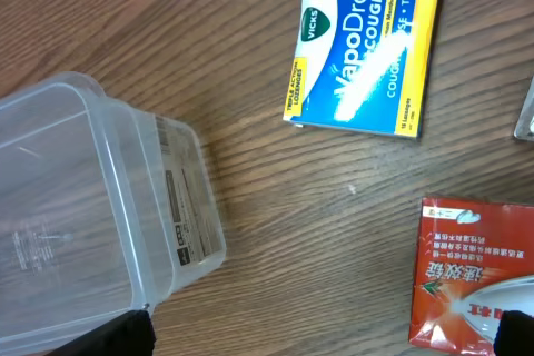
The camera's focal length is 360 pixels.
Q1. So if I just push forward from here, do I pass within 40 millimetres of the box at (490,243)?
A1. no

Q2. What lateral offset separates the container at (94,224) from the gripper's fingertips? Roughly is fine. Tell me briefly.
A2. It's 192 millimetres to the left.

Q3. Along the gripper's forward direction, how far do the fingertips have left to the box at (490,243)? Roughly is fine. Tell me briefly.
A3. 95 millimetres from the fingertips.

Q4. Still short of the container at (94,224) after the jaws advance 100 millimetres straight ahead?
A4. yes

